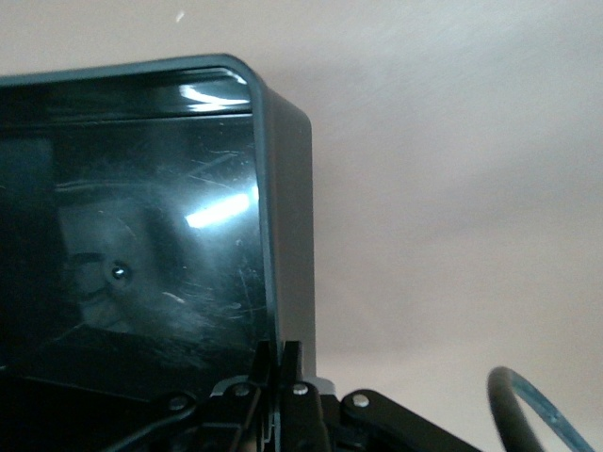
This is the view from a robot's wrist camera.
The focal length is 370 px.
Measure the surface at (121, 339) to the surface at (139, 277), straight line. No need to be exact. 0.06 m
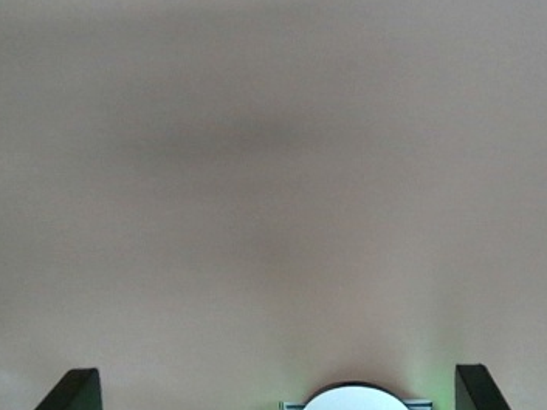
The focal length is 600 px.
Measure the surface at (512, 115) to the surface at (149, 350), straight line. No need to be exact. 0.51 m
